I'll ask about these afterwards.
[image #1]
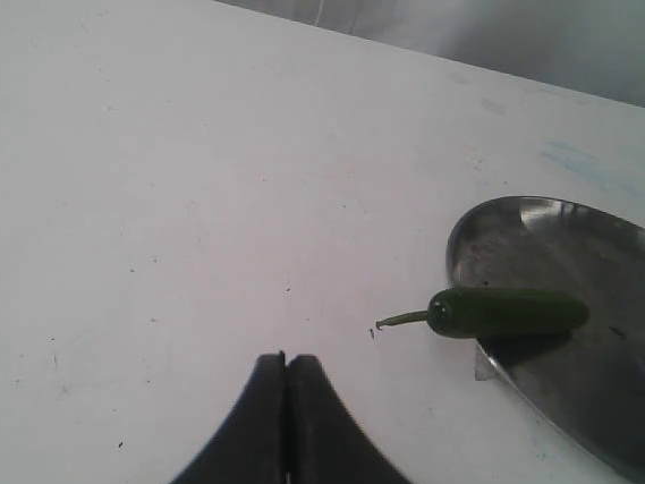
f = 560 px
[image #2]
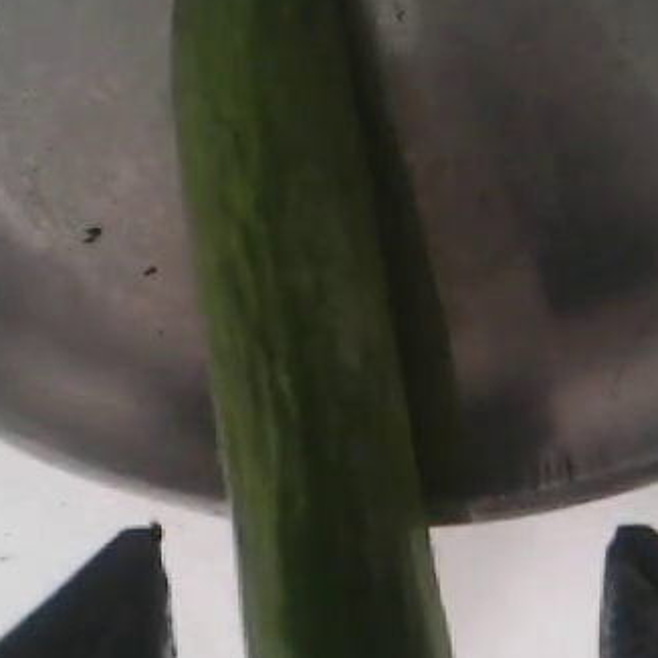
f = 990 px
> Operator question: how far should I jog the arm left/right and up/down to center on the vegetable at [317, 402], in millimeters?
left 10; up 9
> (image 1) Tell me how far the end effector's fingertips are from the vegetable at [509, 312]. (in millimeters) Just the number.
246
